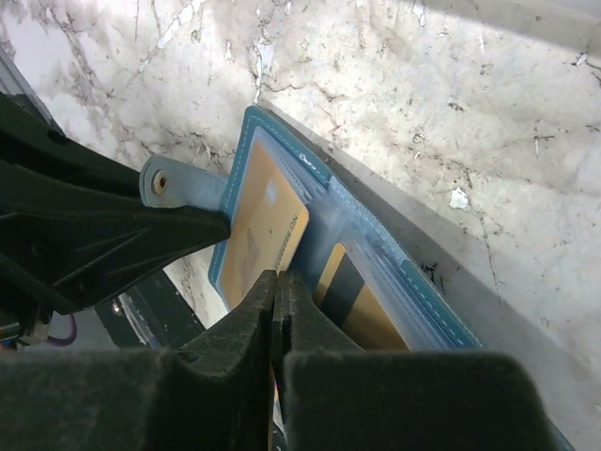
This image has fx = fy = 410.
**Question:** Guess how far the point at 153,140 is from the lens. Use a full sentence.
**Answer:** The range from the camera to the point at 153,140 is 25.1 cm.

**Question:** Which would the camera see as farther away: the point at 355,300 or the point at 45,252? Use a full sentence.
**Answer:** Comparing how far the point at 355,300 and the point at 45,252 are from the camera, the farther is the point at 45,252.

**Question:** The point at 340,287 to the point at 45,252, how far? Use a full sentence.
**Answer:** A straight line from the point at 340,287 to the point at 45,252 would be 12.8 cm long.

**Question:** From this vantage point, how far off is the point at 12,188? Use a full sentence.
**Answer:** Looking through the camera, the point at 12,188 is about 14.2 cm away.

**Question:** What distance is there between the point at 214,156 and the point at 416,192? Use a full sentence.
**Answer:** The point at 214,156 and the point at 416,192 sit about 11.4 cm from each other.

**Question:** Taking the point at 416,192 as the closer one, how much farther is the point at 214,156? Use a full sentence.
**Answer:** The point at 214,156 sits deeper in the scene than the point at 416,192, by 7.6 cm.

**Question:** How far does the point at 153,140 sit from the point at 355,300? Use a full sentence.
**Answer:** The distance from the point at 355,300 to the point at 153,140 is 18.5 cm.

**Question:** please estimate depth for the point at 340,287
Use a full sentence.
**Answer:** Relative to the camera, the point at 340,287 sits at a depth of 12.6 cm.

